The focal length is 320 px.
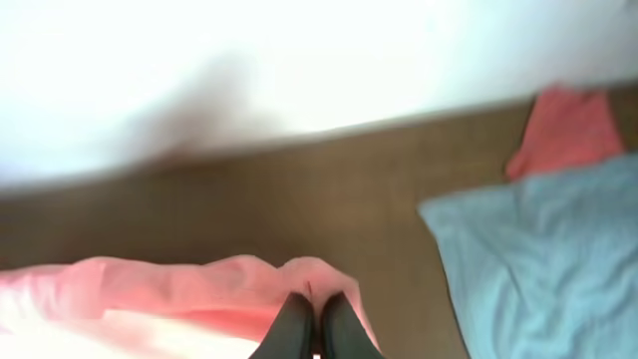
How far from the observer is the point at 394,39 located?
0.35 meters

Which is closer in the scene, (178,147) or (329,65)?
(329,65)

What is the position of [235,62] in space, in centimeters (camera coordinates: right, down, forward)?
(-9.1, -13.1, 36.4)

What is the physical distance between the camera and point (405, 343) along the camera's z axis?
0.36m

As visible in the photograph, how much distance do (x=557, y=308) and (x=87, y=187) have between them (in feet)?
2.37

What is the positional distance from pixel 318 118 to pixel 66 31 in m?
0.30

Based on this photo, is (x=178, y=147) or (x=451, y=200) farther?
(x=178, y=147)

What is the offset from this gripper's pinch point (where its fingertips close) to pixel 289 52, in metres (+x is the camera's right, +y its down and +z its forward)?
(-0.029, -0.173, 0.260)

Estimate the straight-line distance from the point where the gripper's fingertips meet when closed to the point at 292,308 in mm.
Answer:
23

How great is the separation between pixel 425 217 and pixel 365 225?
0.08m

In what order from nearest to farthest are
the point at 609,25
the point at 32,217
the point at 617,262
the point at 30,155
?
the point at 617,262 → the point at 609,25 → the point at 30,155 → the point at 32,217

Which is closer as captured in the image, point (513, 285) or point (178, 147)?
point (513, 285)

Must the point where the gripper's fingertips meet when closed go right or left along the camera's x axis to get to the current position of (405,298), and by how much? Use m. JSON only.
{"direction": "right", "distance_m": 0.105}

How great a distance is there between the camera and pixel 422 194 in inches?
16.72

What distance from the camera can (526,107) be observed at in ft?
1.44

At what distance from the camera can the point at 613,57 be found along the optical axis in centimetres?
38.7

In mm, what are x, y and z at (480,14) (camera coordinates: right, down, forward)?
(167, -166, 324)

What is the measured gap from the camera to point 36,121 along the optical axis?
0.44 metres

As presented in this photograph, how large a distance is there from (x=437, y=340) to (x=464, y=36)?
0.33 m

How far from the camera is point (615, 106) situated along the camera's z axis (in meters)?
0.41

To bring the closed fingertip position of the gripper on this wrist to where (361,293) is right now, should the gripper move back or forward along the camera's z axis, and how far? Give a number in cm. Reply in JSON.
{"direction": "forward", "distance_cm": 29.9}

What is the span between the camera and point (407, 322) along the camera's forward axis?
0.37m

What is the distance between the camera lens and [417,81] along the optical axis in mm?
406

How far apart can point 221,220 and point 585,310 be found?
0.45m

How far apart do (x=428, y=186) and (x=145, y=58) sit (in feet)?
1.22

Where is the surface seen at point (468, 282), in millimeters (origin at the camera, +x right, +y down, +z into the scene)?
(170, 117, 360)

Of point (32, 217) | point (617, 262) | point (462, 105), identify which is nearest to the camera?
point (617, 262)
